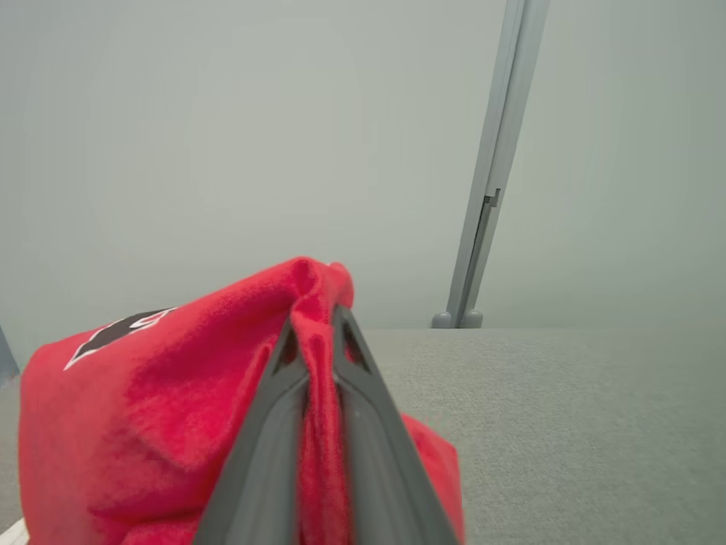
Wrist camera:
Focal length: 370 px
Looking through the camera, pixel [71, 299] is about six hundred eighty-one millimetres away.
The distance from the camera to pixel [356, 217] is seven hundred six millimetres.
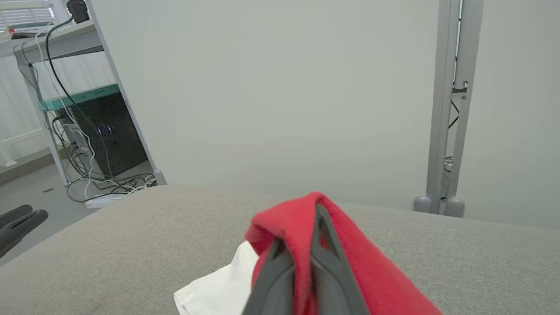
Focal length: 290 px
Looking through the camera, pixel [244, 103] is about eight hundred twenty-eight millimetres away.
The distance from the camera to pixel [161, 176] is one thousand one hundred sixty millimetres.
